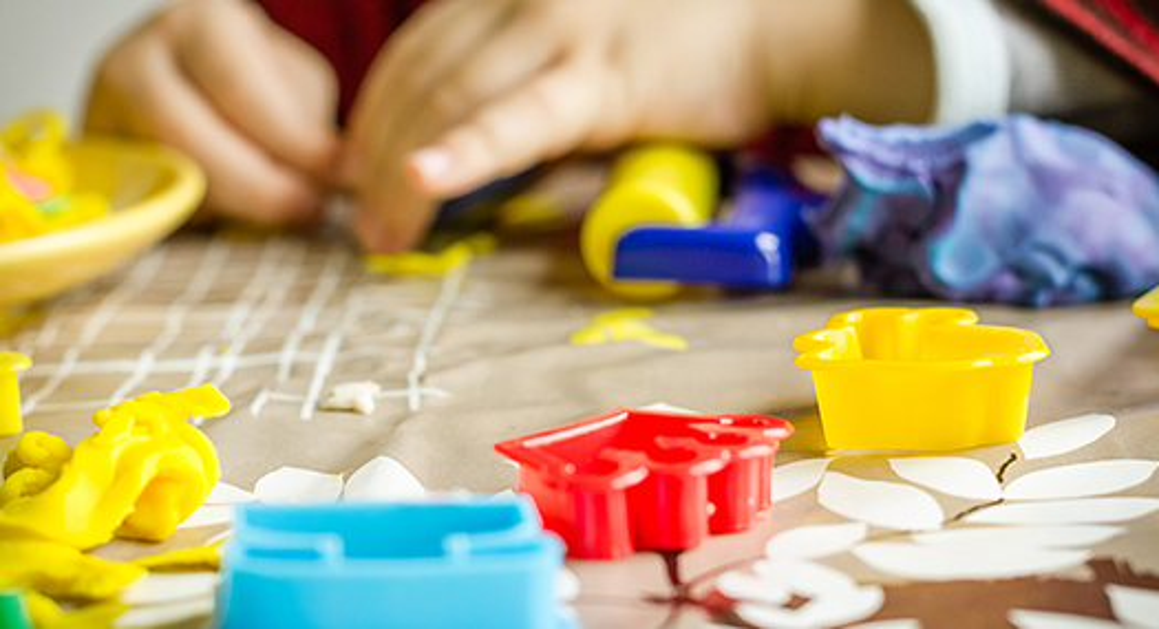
Prompt: I'm wondering how far the blue plastic toy at (391, 568) is from the plastic mold at (647, 477). Report lengths in centimetres. Return JSON.
Response: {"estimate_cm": 5.9}

Prompt: What's the depth to the blue plastic toy at (391, 568) in centimetres? Return JSON.
Response: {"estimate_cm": 22.9}

Prompt: The blue plastic toy at (391, 568) — real length in centimetres? Return JSON.
Response: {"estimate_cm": 4.9}

